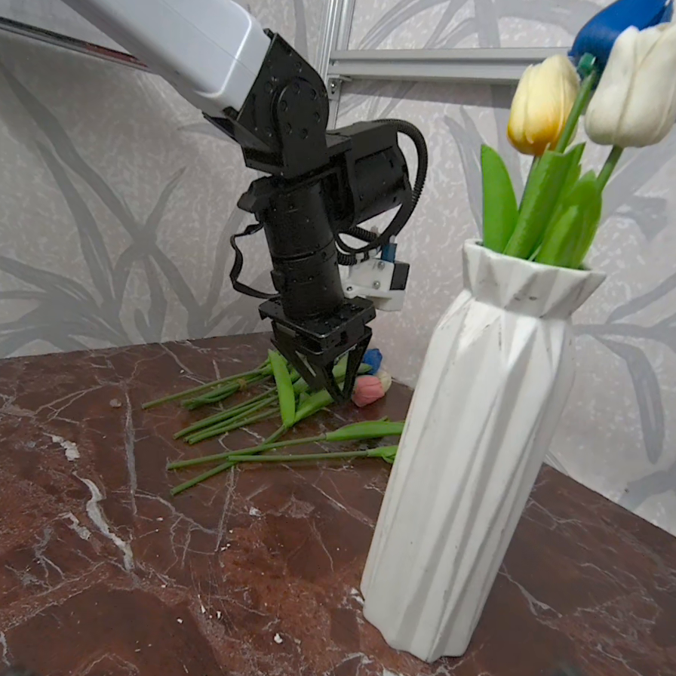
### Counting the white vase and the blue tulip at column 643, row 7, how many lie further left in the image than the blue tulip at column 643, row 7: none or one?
one

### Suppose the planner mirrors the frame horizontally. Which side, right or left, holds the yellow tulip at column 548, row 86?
left

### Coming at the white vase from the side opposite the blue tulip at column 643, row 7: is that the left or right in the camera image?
left

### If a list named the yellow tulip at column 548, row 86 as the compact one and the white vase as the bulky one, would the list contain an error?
no

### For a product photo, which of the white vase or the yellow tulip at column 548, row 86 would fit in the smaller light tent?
the yellow tulip

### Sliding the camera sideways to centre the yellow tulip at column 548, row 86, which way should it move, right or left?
right

